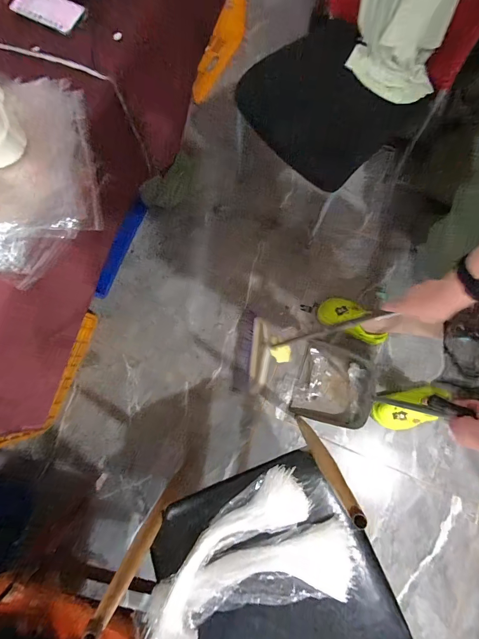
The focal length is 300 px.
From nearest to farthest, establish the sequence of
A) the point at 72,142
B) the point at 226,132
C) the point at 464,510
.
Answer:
the point at 72,142 → the point at 464,510 → the point at 226,132

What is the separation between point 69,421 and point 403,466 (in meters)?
1.269

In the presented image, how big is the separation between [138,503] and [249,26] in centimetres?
236.1

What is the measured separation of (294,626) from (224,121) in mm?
2029

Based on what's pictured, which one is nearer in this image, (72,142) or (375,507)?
(72,142)

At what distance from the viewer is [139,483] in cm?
113.9

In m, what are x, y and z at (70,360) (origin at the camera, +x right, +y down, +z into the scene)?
(-0.659, 0.157, 1.202)

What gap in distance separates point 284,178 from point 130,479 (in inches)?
52.97

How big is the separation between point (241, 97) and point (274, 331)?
845 mm

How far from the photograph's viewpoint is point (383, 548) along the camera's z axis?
1.067 metres

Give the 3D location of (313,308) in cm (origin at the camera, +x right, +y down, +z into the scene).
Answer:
(30.4, -5.0, 120.4)

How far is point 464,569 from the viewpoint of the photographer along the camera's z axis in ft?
3.416

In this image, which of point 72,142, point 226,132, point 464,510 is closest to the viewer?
point 72,142

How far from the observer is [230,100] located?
1.577 metres

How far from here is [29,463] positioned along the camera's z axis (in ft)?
3.709

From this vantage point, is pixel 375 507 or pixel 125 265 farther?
pixel 125 265

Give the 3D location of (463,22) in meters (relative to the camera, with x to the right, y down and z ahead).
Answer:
(0.590, -0.779, 0.723)

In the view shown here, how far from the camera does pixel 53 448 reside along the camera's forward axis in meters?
1.189

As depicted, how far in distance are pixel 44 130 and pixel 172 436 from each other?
100.7 centimetres

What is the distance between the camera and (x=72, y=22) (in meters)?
0.619

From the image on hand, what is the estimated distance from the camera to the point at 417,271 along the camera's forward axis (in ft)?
3.754

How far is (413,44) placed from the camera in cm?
79.6

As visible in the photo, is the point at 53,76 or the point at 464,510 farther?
the point at 464,510
